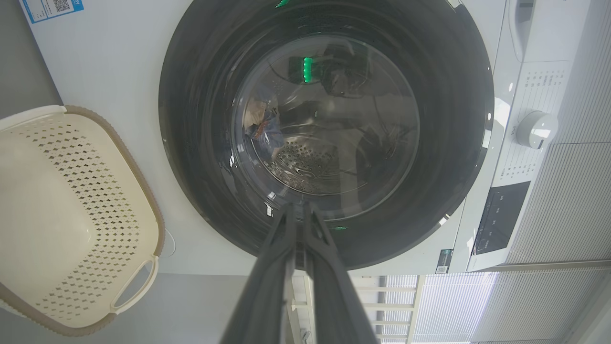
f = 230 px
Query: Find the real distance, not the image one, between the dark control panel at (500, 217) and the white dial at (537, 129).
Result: 16.9 centimetres
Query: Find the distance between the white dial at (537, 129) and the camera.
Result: 34.2 centimetres
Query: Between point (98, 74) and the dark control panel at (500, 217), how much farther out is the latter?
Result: 7.1 centimetres
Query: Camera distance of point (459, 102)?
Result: 31.5 centimetres
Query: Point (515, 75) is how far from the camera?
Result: 32.2 centimetres
